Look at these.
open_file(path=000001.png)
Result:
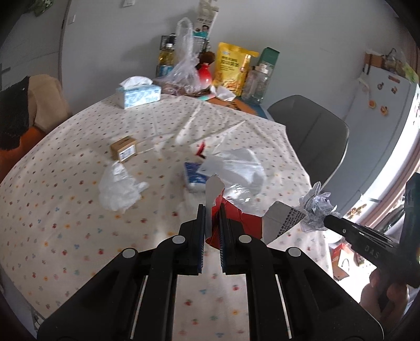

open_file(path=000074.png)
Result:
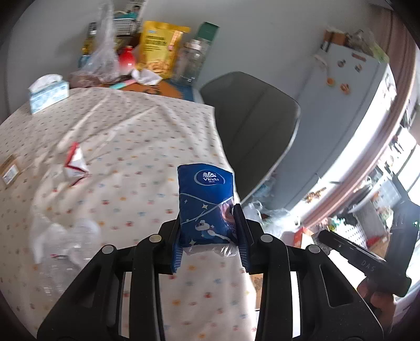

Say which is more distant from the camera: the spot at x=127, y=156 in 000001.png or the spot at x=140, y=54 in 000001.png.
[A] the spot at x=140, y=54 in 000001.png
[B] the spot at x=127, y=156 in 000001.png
A
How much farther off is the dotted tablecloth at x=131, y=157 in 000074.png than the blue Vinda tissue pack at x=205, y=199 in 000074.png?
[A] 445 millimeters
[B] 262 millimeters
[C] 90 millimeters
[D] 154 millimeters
D
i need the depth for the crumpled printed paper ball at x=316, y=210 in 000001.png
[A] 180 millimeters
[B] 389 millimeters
A
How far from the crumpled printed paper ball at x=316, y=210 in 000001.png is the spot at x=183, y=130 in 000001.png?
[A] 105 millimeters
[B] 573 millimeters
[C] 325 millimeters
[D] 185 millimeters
C
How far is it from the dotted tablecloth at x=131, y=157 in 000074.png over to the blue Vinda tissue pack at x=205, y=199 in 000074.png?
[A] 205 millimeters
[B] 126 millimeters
A
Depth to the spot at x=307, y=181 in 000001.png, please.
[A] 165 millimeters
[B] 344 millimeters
B
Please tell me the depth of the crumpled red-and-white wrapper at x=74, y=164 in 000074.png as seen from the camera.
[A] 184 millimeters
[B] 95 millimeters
A
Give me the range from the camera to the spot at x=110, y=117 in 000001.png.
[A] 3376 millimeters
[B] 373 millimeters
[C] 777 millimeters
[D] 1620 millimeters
B
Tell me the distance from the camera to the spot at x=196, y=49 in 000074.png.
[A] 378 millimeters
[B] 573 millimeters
B
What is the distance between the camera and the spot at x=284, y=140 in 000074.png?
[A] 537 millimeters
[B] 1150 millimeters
A
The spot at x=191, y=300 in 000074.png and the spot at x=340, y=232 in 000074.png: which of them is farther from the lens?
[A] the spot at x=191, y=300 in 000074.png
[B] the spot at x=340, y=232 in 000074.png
B
